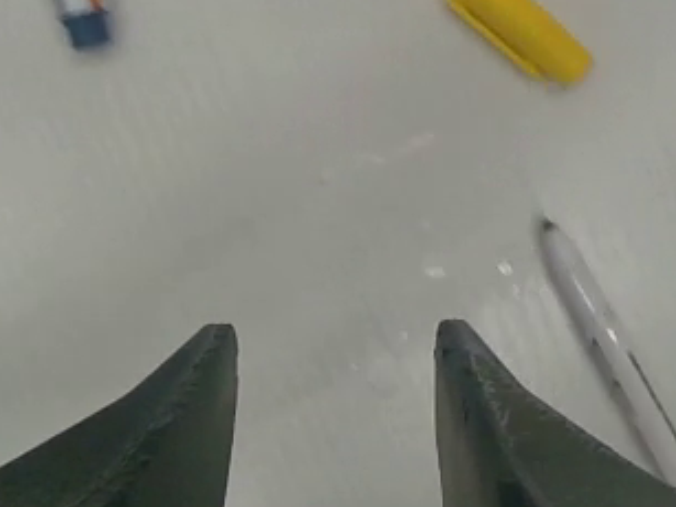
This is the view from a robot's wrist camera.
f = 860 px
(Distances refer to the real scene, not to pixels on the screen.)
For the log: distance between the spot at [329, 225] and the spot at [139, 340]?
2.1 in

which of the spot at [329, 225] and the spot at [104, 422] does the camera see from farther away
The spot at [329, 225]

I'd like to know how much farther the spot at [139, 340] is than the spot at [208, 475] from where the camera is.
3.6 in

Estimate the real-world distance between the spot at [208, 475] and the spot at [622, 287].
5.7 in

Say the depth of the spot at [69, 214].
7.9 in

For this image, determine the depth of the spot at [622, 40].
8.5 in

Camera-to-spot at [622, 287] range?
8.9 in

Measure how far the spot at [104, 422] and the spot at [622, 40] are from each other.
6.7 in

